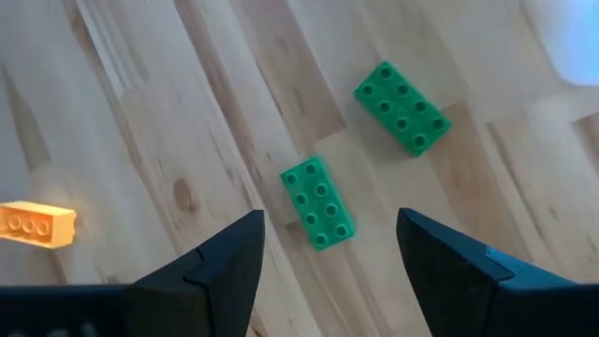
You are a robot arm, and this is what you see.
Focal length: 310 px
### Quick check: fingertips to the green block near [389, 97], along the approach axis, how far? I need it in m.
0.114 m

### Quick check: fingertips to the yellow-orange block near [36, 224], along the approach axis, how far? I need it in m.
0.144 m

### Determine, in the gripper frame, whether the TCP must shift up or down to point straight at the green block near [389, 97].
Up

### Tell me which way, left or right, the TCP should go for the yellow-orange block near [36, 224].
Left

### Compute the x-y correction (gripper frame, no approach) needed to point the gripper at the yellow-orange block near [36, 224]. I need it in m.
Left: 0.258 m, then down: 0.088 m

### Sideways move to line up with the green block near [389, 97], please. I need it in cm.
Right: 4.6 cm

